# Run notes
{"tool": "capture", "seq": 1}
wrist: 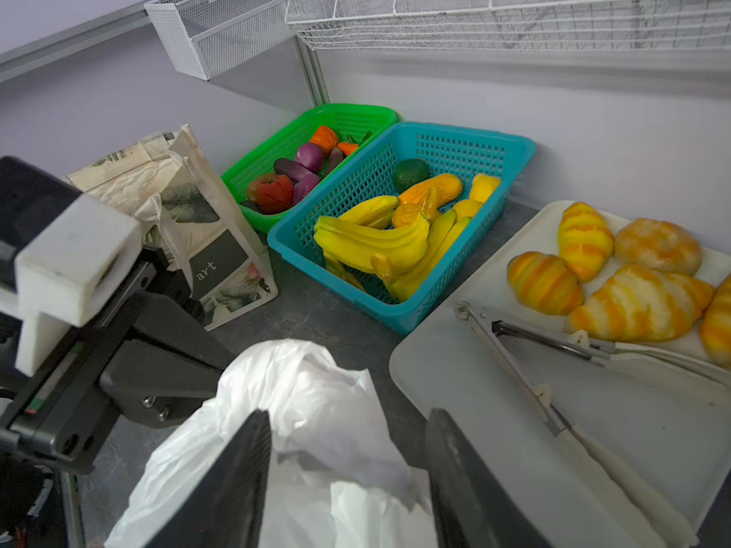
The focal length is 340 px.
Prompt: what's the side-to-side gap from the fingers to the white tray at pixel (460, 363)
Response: 13.6 centimeters right.

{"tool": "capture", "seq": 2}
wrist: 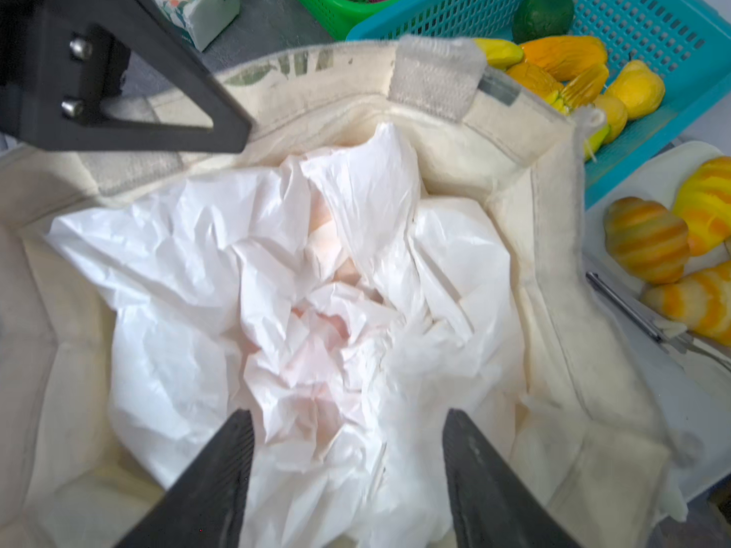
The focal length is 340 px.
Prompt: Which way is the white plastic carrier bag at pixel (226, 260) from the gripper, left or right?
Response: Left.

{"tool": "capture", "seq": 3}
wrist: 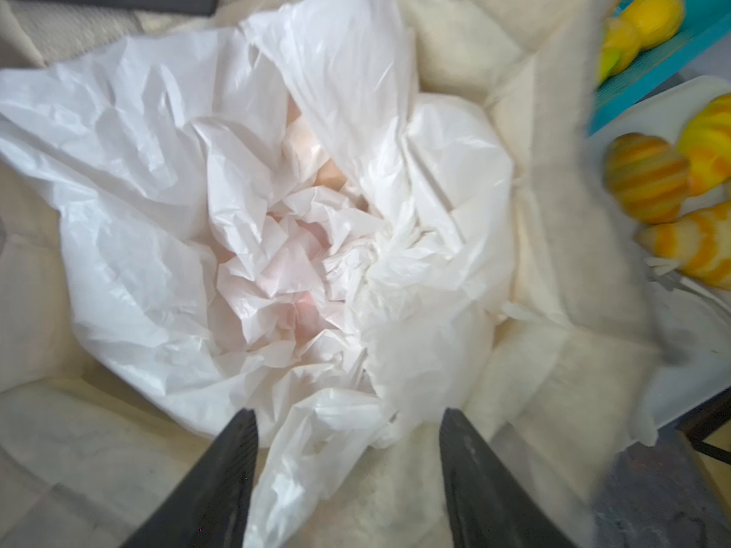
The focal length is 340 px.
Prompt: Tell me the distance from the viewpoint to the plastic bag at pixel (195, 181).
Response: Approx. 13.8 centimeters.

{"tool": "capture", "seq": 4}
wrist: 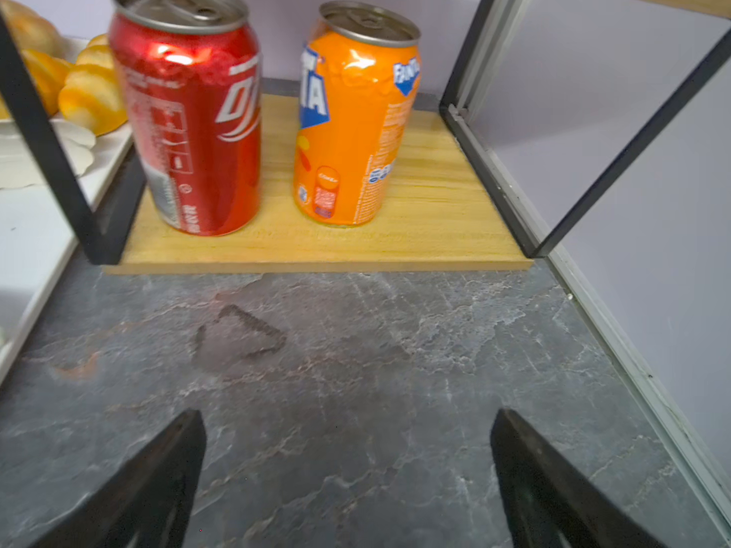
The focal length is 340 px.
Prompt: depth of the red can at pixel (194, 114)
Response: Approx. 14.9 centimeters.

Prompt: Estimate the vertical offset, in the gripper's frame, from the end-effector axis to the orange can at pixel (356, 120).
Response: 6.0 centimeters up.

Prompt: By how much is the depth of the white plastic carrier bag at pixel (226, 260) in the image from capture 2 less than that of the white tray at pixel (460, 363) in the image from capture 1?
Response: 23.8 centimeters.

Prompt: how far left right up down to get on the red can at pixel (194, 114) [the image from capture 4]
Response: 6.5 centimeters left, 6.6 centimeters up.

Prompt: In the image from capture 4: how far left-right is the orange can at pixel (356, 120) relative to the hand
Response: 0.7 centimeters right.

